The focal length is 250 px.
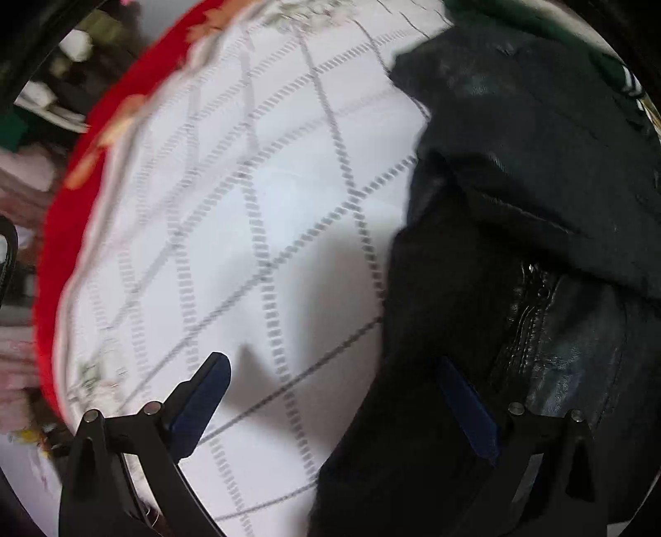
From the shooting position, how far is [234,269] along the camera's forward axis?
0.137m

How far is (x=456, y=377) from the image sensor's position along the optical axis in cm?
8.4

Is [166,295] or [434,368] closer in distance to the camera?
[434,368]

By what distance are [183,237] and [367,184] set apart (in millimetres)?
123

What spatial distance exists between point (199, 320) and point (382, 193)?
0.129m

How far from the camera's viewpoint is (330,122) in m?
0.138

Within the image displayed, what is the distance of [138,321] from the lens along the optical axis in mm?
149

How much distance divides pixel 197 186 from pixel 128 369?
0.156m

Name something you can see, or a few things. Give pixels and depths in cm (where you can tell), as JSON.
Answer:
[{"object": "white quilted bedspread", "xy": [231, 198], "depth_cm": 14.3}, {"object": "dark leather jacket", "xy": [537, 215]}]

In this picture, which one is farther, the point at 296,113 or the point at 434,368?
the point at 296,113

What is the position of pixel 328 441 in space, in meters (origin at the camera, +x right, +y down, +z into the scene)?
(-0.001, 0.085, 0.118)

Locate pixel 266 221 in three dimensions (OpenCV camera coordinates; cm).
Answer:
(-3.6, -3.6, 13.7)

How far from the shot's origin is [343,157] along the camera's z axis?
134 millimetres

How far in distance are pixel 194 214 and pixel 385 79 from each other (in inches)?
6.63

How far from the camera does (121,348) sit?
0.496ft

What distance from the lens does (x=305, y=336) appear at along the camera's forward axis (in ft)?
0.414

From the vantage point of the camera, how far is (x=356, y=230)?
0.419ft
